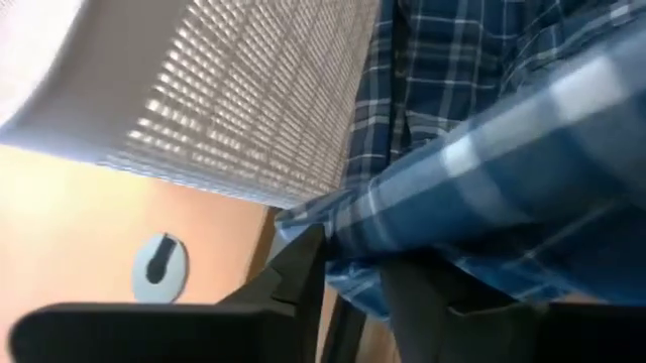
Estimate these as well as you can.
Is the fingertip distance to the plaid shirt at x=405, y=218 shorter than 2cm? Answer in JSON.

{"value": false}

